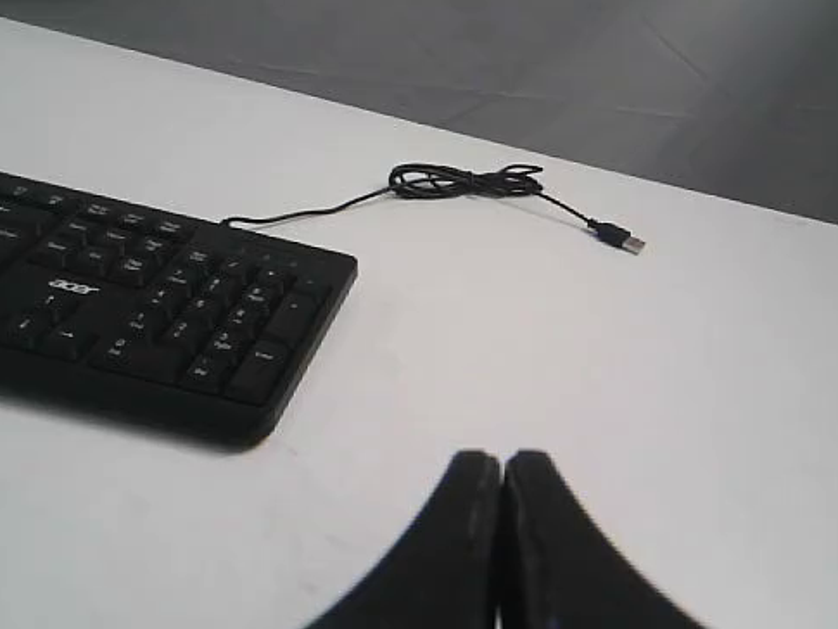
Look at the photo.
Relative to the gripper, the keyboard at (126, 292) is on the left.
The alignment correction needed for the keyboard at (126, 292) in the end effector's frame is 16.5 cm left and 5.3 cm down.
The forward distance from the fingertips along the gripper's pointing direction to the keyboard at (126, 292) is 27.4 cm.
